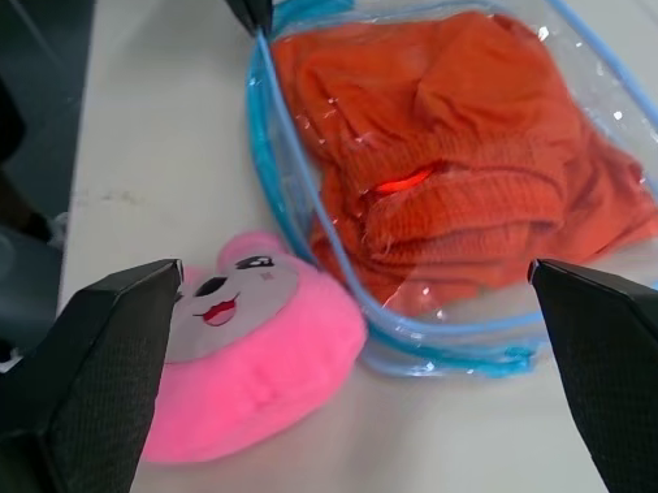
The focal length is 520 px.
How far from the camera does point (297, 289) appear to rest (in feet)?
0.585

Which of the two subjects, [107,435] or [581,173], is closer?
[107,435]

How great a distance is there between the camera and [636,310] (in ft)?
0.239

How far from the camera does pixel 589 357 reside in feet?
0.271

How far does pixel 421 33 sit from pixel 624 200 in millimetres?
155

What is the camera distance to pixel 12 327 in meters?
0.413

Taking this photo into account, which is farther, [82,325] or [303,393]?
[303,393]

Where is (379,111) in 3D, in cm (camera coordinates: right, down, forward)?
(2.6, -7.2, 27.2)

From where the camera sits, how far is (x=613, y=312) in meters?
0.076

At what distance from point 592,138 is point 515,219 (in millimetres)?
75

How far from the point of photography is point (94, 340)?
0.064m

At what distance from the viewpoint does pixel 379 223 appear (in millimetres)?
226

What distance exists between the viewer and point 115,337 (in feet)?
0.228

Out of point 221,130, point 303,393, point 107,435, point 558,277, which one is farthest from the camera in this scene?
point 221,130

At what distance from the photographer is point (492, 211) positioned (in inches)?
9.28

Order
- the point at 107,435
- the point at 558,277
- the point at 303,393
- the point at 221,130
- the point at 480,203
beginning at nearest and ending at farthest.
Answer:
the point at 107,435 → the point at 558,277 → the point at 303,393 → the point at 480,203 → the point at 221,130

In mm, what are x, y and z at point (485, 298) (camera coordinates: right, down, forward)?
(68, 22, 227)

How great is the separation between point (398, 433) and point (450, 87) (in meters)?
0.177

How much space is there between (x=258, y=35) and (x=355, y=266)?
157 millimetres

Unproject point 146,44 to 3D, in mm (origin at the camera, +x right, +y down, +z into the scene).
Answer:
(-133, -147, 362)

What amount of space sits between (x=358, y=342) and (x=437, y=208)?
81 mm

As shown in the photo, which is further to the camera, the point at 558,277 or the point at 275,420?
the point at 275,420

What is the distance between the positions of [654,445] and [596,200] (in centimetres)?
20.0
